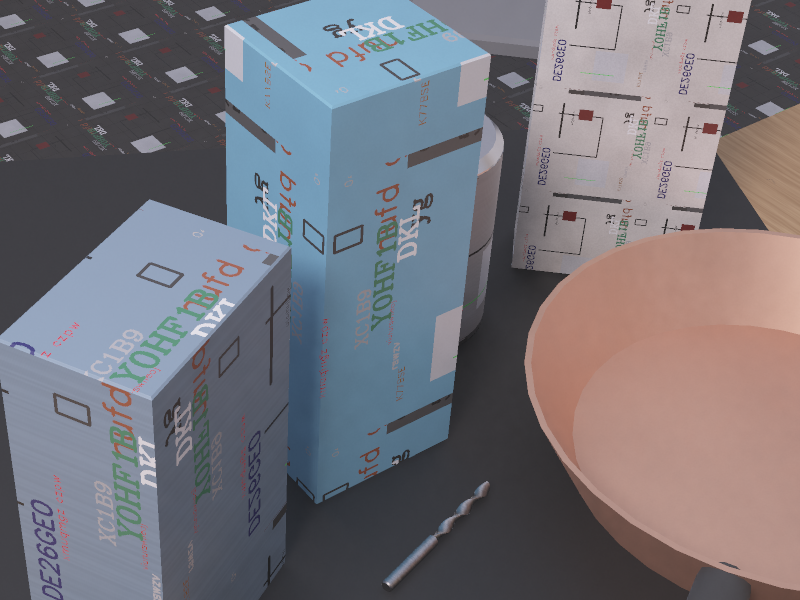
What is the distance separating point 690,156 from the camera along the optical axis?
739 millimetres

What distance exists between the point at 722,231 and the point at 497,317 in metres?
0.121

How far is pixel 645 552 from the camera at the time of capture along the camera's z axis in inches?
24.28

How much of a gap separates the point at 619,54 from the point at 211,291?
0.956 ft

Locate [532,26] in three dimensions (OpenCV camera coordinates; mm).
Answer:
(177, -365, 1992)

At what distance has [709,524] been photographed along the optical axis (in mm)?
651

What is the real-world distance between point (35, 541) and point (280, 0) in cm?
254.6

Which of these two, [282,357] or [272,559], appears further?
[272,559]

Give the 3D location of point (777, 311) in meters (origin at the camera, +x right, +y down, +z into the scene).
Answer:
(0.192, 0.006, 0.759)

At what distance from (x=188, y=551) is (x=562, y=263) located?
328 millimetres

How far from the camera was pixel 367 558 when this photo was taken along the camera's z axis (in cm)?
62.9

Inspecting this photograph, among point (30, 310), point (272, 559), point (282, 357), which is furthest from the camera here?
point (272, 559)

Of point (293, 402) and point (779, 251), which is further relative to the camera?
point (779, 251)

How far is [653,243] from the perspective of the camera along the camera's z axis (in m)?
0.745

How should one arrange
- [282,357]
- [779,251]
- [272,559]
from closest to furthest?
[282,357]
[272,559]
[779,251]

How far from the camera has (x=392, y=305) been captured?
0.608 m

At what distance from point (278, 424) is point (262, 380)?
1.37 inches

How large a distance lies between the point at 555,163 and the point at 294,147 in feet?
0.743

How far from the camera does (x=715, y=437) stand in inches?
27.36

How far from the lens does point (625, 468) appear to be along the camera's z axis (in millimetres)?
675

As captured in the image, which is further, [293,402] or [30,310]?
[293,402]

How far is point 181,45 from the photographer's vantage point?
2.814 m

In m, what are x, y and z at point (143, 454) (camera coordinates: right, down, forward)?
(-0.081, 0.049, 0.473)
